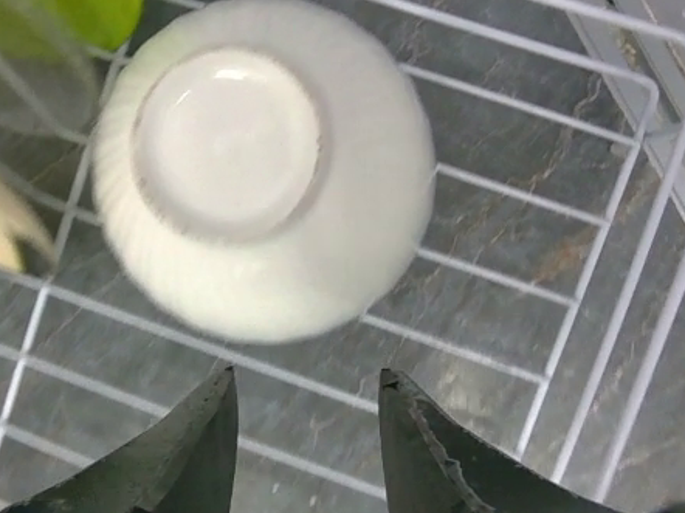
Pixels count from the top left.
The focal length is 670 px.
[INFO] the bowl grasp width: 4 in
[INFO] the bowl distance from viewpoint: 7 in
